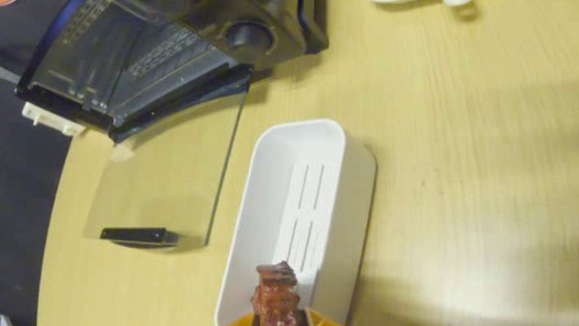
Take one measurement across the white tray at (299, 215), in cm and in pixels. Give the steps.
Actual size: about 8.1 cm
Edges: (239, 216), (363, 242)
Size in pixels = sqrt((363 - 239)^2 + (242 - 216)^2) = 127 px
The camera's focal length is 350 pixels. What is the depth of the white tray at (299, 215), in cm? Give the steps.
Distance from the camera = focal length * actual size / size in pixels = 350 * 8.1 / 127 = 22.3 cm
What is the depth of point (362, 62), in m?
0.27
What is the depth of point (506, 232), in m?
0.16
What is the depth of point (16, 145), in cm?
75.1
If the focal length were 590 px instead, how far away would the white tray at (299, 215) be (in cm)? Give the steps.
Distance from the camera = focal length * actual size / size in pixels = 590 * 8.1 / 127 = 37.6 cm
